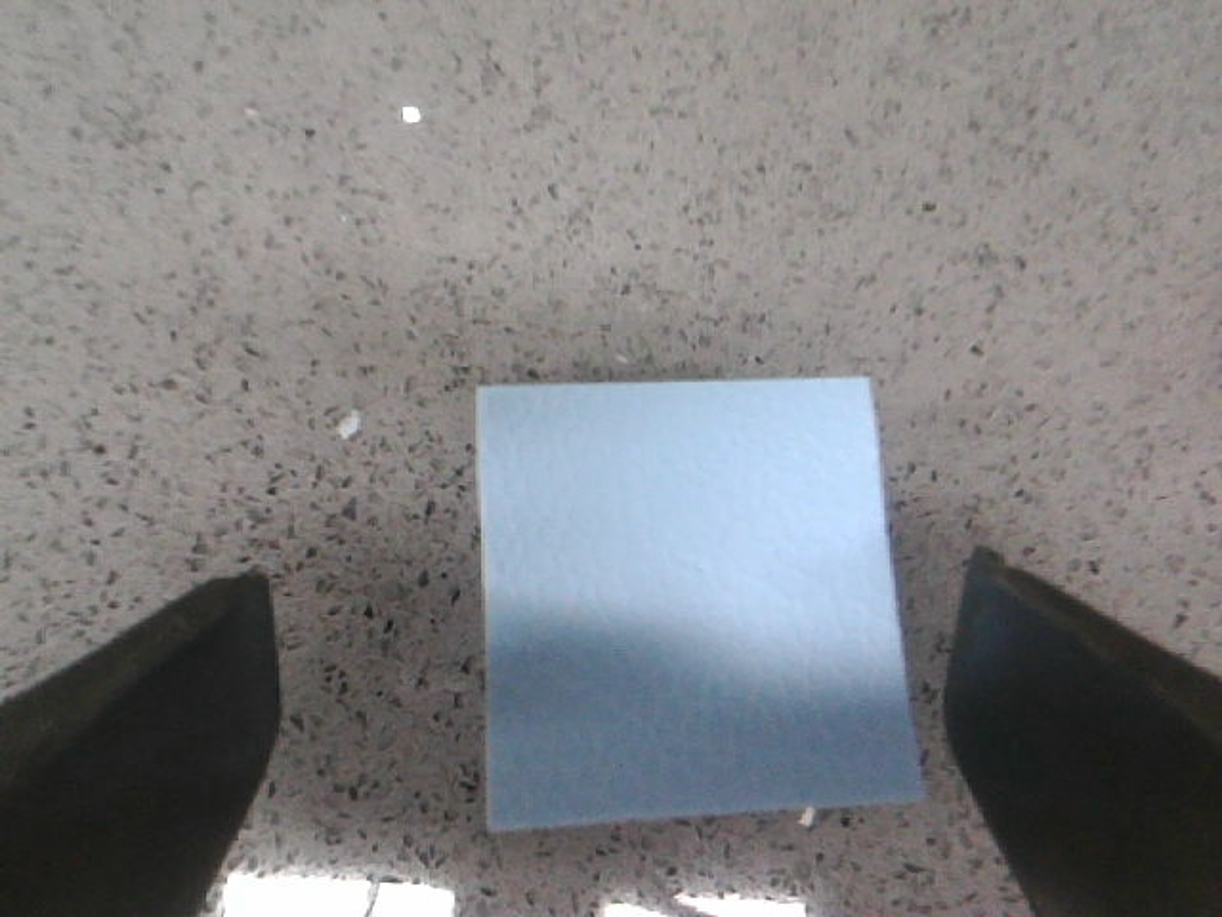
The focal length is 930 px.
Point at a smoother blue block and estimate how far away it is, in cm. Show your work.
Pixel: (697, 654)
Edges: (693, 383), (705, 812)
Span in pixels = √((705 − 693)² + (812 − 383)²) = 429 px
True span ≈ 5.9 cm
Depth = focal length × true span / span in pixels = 930 × 5.9 / 429 = 12.8 cm
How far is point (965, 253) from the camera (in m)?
0.22
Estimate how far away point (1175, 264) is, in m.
0.22
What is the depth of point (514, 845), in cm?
17.7
